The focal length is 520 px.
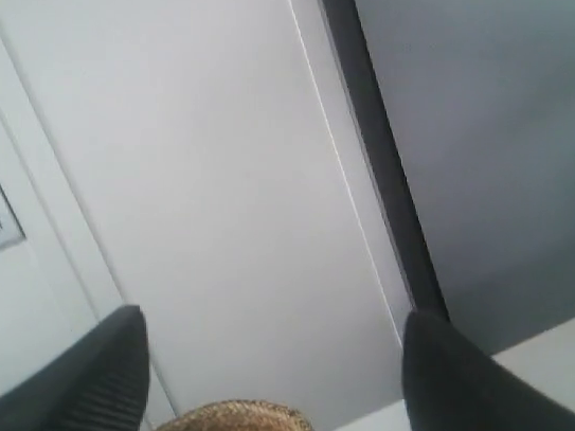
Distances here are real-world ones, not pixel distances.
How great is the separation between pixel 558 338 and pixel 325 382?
51.0 cm

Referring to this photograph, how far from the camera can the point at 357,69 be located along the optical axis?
1032 millimetres

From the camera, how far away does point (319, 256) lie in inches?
43.79

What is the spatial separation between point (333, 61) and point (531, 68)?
35.8 cm

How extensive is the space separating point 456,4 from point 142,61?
0.56 metres

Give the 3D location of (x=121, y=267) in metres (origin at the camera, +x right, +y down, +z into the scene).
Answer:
(-0.330, 0.103, 1.033)

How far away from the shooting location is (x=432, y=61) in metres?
0.94

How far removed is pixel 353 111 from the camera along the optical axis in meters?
1.06

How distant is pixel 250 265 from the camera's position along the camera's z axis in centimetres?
108.3

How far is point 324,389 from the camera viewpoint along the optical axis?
1167 mm

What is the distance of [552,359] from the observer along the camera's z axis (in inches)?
30.90

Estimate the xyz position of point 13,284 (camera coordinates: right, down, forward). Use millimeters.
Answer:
(-528, 132, 1001)

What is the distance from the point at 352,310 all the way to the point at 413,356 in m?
1.06

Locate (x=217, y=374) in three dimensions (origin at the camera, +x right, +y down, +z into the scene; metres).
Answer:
(-0.149, 0.339, 1.118)

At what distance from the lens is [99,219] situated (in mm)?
1005

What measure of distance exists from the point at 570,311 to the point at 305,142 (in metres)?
0.59

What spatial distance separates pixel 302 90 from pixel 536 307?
613 mm

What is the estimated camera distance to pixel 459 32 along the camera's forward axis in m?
0.90
